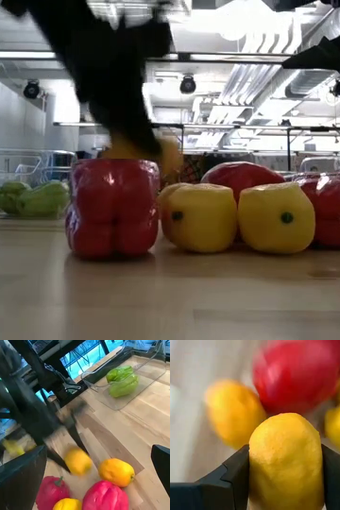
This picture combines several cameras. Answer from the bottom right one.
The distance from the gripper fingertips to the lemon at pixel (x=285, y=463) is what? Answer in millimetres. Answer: 29
